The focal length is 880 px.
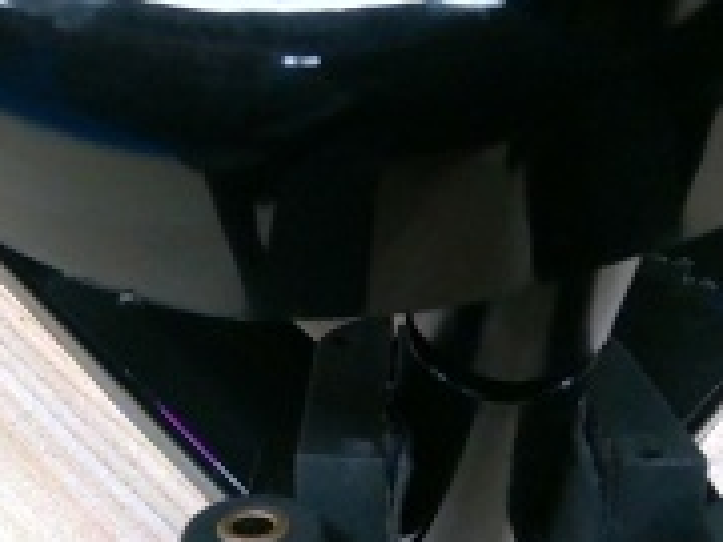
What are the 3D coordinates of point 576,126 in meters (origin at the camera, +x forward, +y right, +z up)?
(0.042, 0.010, 0.007)

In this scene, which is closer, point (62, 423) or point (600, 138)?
point (600, 138)

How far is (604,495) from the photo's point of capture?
73 mm

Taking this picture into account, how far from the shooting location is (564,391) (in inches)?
2.91

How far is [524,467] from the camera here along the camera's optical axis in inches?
3.10

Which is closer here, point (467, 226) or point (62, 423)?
point (467, 226)

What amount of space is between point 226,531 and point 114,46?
4.2 centimetres

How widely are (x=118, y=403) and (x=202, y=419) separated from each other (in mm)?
19

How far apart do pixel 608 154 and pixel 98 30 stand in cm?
2.5

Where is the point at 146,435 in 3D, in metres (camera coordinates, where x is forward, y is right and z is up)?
(0.148, -0.036, -0.028)

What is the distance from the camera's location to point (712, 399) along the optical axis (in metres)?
0.129

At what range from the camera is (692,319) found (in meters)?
0.143

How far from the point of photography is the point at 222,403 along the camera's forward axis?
0.452 feet

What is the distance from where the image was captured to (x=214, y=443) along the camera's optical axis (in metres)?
0.133

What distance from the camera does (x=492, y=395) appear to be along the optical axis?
0.073 m

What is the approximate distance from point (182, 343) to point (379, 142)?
11.3 centimetres

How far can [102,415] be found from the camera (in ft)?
0.496

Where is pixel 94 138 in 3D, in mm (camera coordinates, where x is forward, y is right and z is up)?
(43, -13, 6)
